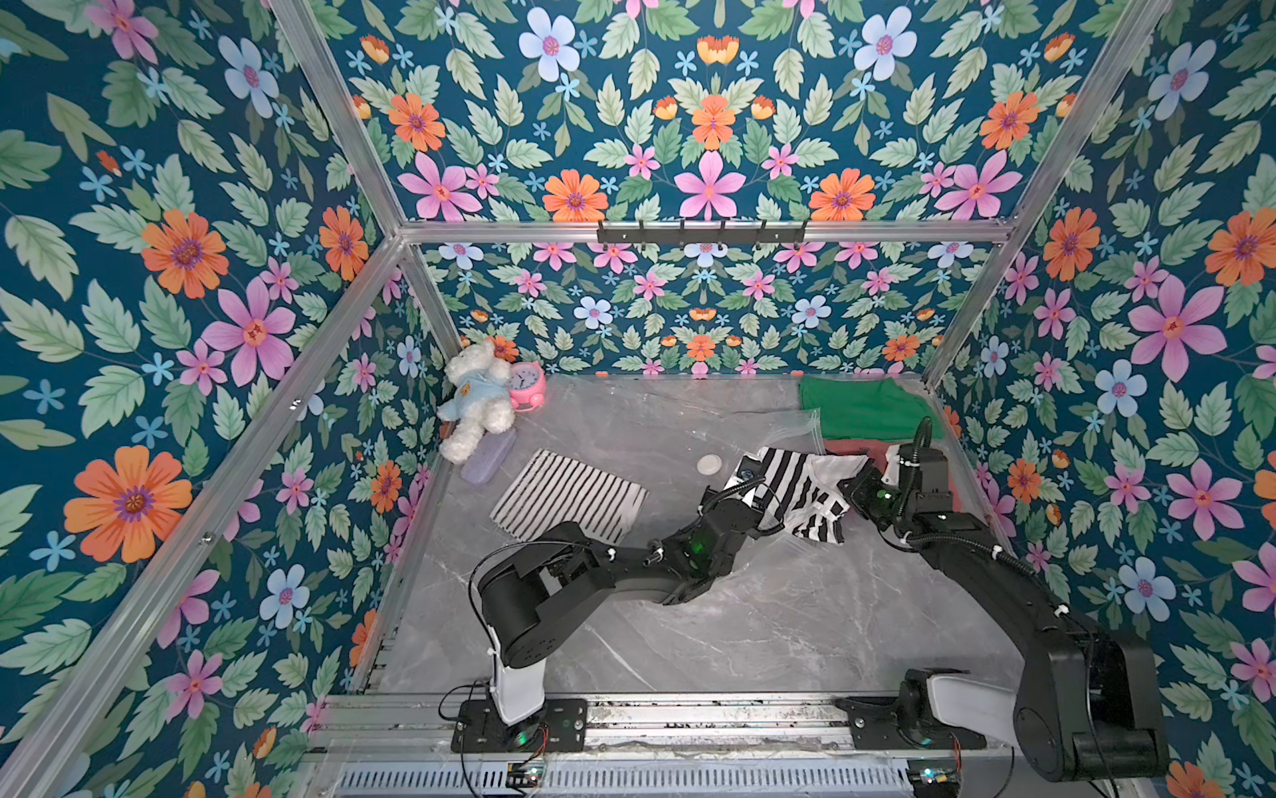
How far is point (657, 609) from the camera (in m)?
0.866
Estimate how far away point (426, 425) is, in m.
1.104
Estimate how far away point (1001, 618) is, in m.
0.517
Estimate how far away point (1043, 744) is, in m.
0.434
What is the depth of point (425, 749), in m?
0.739
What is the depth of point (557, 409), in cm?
117.0
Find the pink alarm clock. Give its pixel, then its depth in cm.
(526, 381), 118.9 cm
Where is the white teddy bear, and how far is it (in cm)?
(480, 401), 107.6 cm
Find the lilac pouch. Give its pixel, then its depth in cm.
(494, 448), 104.7 cm
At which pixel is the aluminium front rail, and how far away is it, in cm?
(409, 723), 76.8 cm
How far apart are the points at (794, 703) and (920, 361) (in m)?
0.871
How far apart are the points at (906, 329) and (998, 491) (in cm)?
41.1
